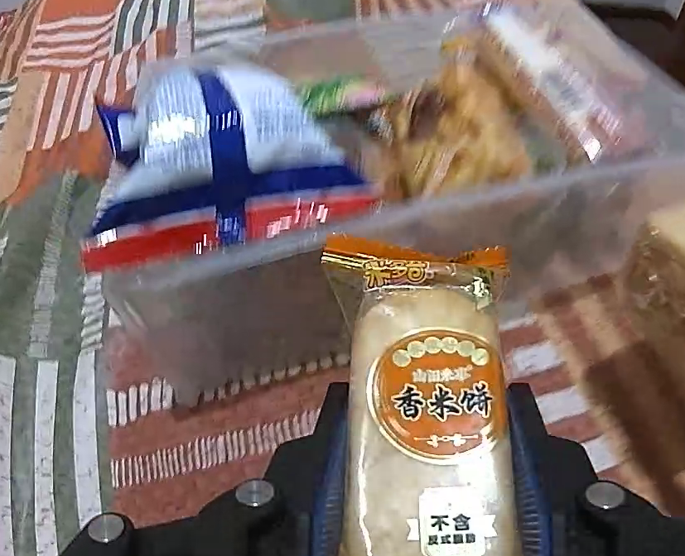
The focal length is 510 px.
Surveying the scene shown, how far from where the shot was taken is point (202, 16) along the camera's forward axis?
478 mm

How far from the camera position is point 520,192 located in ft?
0.516

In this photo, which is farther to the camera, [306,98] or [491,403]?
[306,98]

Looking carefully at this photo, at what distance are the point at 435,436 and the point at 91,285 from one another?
217 millimetres

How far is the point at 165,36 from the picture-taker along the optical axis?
0.470 metres

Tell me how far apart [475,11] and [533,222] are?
0.162 meters

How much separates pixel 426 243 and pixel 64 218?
222 mm

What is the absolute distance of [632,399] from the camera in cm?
17.3

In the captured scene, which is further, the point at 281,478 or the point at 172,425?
the point at 172,425

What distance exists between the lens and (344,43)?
0.258 metres

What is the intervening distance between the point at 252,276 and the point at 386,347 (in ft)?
0.198

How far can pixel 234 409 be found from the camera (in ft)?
0.646

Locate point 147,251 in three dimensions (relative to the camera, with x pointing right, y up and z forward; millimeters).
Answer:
(-59, 8, 146)

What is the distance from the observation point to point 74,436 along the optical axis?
0.653 feet

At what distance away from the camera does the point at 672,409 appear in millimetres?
166

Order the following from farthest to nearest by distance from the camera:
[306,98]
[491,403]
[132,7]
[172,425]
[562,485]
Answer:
[132,7] → [306,98] → [172,425] → [491,403] → [562,485]

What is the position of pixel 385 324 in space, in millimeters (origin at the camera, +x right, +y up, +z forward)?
(10, -11, 114)

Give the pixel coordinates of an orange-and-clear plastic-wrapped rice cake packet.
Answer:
[429, 447]
